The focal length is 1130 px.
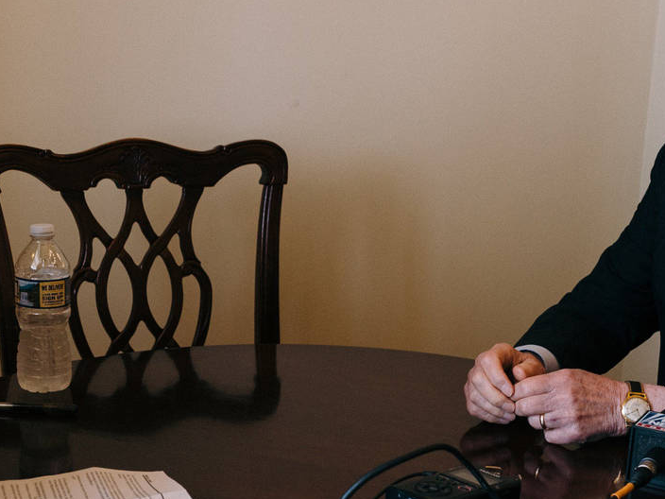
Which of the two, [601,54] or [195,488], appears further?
[601,54]

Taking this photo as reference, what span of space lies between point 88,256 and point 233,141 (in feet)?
2.05

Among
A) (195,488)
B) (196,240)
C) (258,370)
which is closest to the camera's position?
(195,488)

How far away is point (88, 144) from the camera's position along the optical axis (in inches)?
96.3

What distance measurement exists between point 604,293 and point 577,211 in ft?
3.29

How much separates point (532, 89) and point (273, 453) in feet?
5.49

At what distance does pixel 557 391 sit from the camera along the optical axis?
1.49m

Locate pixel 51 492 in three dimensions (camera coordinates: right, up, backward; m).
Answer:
(-0.31, -0.27, -1.23)

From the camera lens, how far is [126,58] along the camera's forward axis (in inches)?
96.1

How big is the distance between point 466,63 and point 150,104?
0.78m

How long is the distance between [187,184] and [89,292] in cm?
58

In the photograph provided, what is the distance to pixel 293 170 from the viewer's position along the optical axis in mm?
2659

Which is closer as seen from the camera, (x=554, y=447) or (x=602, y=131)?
(x=554, y=447)

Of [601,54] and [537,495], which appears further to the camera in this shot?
[601,54]

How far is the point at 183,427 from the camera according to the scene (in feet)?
4.83

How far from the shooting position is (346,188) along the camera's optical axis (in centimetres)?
271

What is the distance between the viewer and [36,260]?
1.83m

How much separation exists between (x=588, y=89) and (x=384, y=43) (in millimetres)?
561

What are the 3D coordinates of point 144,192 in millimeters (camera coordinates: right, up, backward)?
(-413, 125, -2444)

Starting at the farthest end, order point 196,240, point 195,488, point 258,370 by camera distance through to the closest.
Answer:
point 196,240, point 258,370, point 195,488

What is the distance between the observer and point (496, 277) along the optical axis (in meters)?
2.94

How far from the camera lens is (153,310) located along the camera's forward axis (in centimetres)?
261

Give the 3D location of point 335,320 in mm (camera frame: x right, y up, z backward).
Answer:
(3, -175, -2784)
